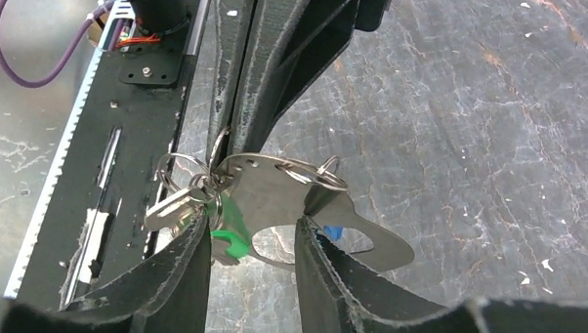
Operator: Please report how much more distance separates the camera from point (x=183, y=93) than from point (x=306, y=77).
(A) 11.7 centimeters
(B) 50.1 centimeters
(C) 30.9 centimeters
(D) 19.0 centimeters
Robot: (C)
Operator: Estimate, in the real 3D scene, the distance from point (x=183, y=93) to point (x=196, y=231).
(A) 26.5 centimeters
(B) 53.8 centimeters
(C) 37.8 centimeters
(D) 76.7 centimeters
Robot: (C)
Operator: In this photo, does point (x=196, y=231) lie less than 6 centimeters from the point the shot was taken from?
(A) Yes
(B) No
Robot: (B)
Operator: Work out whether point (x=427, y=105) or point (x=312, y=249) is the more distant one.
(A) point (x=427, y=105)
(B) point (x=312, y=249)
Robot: (A)
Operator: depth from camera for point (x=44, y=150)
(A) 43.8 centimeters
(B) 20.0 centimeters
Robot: (A)
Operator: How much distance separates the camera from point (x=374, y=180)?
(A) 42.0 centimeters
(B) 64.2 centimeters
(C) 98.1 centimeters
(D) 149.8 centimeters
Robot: (A)
